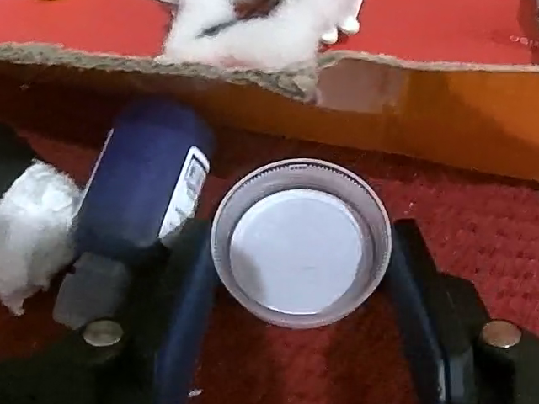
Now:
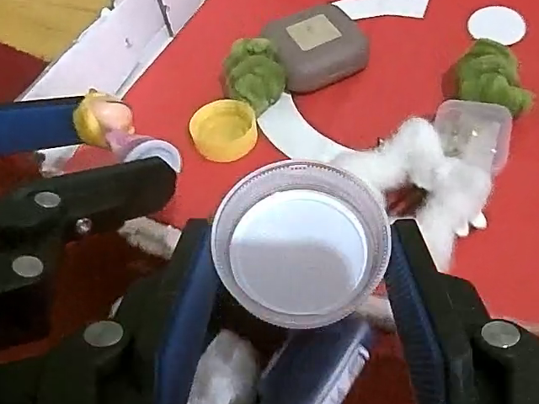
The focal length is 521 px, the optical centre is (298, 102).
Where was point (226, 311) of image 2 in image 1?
[40, 142]
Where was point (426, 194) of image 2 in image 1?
out of view
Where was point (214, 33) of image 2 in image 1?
out of view
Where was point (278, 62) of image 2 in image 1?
out of view
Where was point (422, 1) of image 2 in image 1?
out of view
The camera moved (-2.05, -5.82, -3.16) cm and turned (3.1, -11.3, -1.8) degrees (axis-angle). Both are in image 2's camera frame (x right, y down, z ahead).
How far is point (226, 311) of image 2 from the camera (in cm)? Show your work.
Match in image 1: (40, 142)
Lens distortion: too large to triangulate
Estimated depth ~ 17.8 cm
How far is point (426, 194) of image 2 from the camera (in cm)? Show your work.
Match in image 1: out of view, so can't triangulate
Estimated depth ~ 18.9 cm
